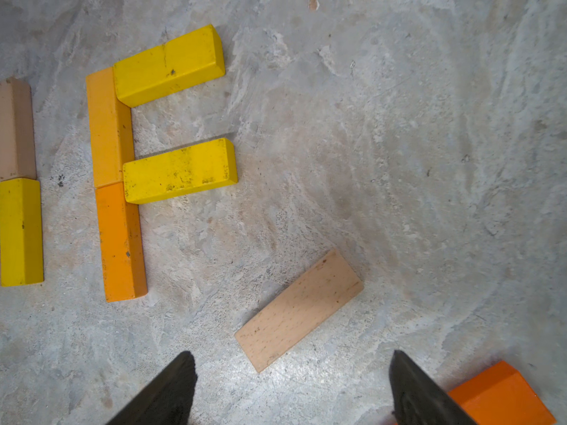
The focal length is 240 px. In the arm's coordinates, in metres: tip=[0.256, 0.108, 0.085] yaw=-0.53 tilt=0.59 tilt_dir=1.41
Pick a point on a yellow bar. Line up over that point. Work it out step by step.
Yellow bar: at (19, 191)
Where the gripper would land: (313, 315)
Offset right in the picture: about -0.272 m
Offset up in the picture: about 0.088 m
Picture right, in the arm's axes = (cos(yaw), sin(yaw)) = (cos(-0.53), sin(-0.53)) = (0.863, -0.506)
Picture up, in the arm's axes = (-sin(yaw), cos(yaw)) = (0.506, 0.863)
Move = offset right * picture right + offset up * picture up = -0.272 * (0.863, -0.506) + 0.088 * (0.506, 0.863) = (-0.190, 0.214) m
New position = tip + move = (0.256, 0.108) + (-0.190, 0.214) = (0.066, 0.322) m
Distance to move = sqrt((-0.190)^2 + 0.214^2) = 0.286 m
Already lined up (within 0.02 m)? 0.286 >= 0.02, so no
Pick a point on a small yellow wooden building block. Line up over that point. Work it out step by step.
Small yellow wooden building block: at (194, 169)
Where the gripper would land: (313, 315)
Offset right in the picture: about -0.089 m
Offset up in the picture: about 0.096 m
Picture right, in the arm's axes = (cos(yaw), sin(yaw)) = (cos(-0.53), sin(-0.53)) = (0.863, -0.506)
Picture up, in the arm's axes = (-sin(yaw), cos(yaw)) = (0.506, 0.863)
Move = offset right * picture right + offset up * picture up = -0.089 * (0.863, -0.506) + 0.096 * (0.506, 0.863) = (-0.028, 0.128) m
New position = tip + move = (0.256, 0.108) + (-0.028, 0.128) = (0.228, 0.236) m
Distance to move = sqrt((-0.028)^2 + 0.128^2) = 0.131 m
Already lined up (within 0.02 m)? 0.131 >= 0.02, so no
